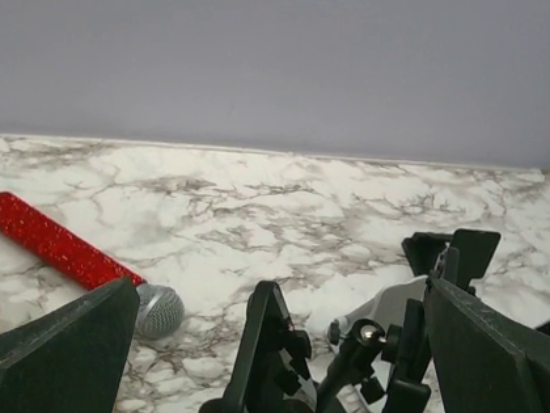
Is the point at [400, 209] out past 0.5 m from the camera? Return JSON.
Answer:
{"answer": true}
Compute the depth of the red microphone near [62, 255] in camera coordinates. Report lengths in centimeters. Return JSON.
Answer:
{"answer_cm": 51.6}
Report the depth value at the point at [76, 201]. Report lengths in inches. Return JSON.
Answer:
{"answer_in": 24.0}
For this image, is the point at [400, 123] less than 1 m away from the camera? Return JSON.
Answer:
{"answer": true}
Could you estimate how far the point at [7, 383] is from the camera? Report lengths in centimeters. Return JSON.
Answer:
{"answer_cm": 8.5}
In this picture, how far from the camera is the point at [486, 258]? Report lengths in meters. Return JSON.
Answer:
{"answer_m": 0.624}
